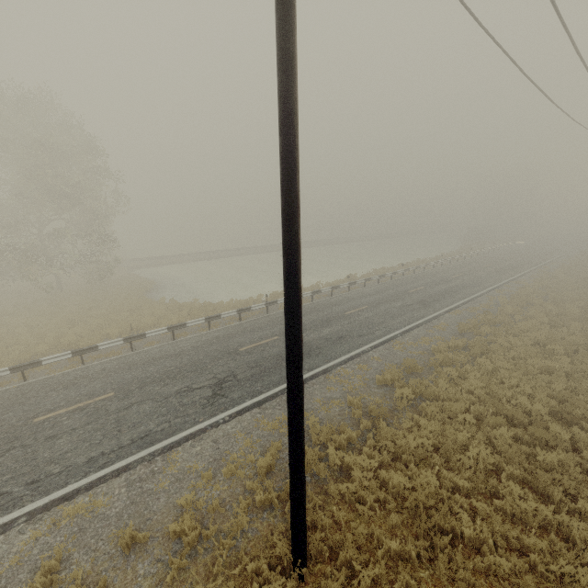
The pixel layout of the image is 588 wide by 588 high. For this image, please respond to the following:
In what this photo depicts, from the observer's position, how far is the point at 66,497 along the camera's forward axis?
693 cm

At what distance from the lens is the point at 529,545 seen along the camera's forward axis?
18.8 ft

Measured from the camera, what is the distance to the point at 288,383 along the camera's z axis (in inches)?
171

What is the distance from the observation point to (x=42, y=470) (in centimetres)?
755

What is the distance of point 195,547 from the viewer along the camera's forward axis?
5.90m

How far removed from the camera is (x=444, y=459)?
7750 mm

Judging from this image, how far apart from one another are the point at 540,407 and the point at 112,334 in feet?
62.1

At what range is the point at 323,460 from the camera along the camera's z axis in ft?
25.8

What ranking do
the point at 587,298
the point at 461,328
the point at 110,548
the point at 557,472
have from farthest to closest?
the point at 587,298, the point at 461,328, the point at 557,472, the point at 110,548

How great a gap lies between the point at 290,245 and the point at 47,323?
21649 mm

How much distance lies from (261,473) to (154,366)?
757 cm

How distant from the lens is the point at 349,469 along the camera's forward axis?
7.62m

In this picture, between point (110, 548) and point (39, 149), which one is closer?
point (110, 548)

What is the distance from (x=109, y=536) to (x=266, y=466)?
11.5ft

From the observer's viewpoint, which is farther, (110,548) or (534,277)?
(534,277)

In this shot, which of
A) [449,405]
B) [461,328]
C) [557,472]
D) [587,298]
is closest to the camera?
[557,472]

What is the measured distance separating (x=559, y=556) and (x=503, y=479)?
5.00 ft

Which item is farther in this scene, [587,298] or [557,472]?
[587,298]

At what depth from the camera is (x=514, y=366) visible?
37.9ft

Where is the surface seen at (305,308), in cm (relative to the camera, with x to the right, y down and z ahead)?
(78, 96, 1991)

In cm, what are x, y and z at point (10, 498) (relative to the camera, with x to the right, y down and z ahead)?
(-660, 476, 685)
